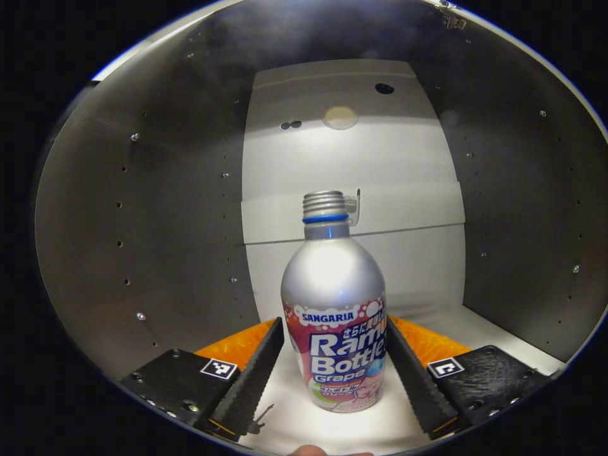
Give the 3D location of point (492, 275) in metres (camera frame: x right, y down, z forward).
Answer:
(0.248, 0.074, 0.175)

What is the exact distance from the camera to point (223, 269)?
25.2 centimetres

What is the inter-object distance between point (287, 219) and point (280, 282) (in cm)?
11.3

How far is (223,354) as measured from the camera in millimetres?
86

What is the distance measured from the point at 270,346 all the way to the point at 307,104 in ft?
1.310

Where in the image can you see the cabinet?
(142, 209)

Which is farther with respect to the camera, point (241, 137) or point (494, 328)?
point (241, 137)

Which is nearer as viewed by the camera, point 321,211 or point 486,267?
point 321,211

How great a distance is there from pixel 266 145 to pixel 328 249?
11.39 inches

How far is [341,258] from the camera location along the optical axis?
10.4cm

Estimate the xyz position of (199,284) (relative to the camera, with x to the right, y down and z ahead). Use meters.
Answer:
(-0.120, 0.069, 0.198)

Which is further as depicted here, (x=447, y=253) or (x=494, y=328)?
(x=447, y=253)

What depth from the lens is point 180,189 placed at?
18.5 cm

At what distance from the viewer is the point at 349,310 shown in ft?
0.300

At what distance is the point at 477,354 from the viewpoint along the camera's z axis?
0.050 m

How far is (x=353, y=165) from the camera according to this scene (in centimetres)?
29.4

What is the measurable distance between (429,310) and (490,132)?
325 mm

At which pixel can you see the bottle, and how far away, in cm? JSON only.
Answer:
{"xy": [335, 316], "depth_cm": 9.1}

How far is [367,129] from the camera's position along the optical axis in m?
0.290
